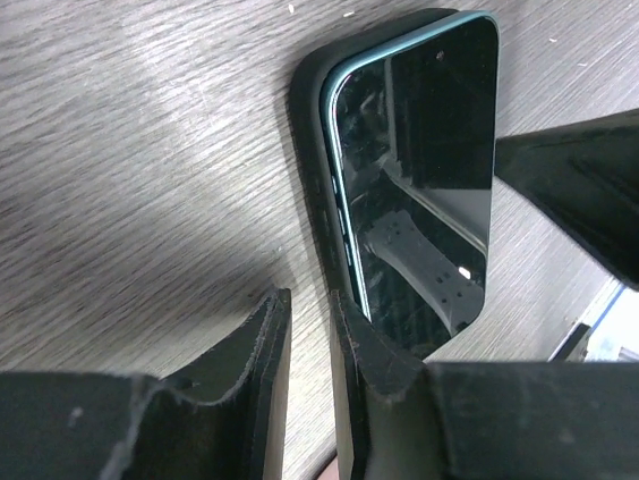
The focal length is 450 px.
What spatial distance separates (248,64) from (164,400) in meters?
0.100

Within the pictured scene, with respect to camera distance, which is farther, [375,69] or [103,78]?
[375,69]

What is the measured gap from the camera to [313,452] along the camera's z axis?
0.665ft

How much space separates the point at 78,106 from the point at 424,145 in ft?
0.341

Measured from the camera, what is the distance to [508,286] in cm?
29.5

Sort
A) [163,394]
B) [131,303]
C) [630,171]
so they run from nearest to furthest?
[163,394]
[131,303]
[630,171]

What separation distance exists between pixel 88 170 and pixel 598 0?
0.274 meters

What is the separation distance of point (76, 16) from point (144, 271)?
6.0cm

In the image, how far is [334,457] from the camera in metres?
0.216

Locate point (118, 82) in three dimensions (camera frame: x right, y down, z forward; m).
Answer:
(-0.044, -0.035, 0.097)

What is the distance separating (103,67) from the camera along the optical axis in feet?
0.308

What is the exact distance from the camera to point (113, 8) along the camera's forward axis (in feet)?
0.300

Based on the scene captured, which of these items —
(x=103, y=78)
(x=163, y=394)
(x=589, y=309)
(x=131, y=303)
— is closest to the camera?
(x=163, y=394)

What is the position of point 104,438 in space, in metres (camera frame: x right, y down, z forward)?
(-0.015, 0.014, 0.031)

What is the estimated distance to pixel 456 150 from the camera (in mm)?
162

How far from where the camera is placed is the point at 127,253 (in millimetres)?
112

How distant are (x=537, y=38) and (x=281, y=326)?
0.627 ft

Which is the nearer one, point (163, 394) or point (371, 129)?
point (163, 394)

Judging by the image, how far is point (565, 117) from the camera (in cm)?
26.4

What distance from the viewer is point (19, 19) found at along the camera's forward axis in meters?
0.082

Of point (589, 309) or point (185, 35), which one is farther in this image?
point (589, 309)

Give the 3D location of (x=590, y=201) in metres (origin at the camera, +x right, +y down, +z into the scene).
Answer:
(0.105, -0.015, 0.171)

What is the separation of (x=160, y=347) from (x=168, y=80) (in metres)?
0.073
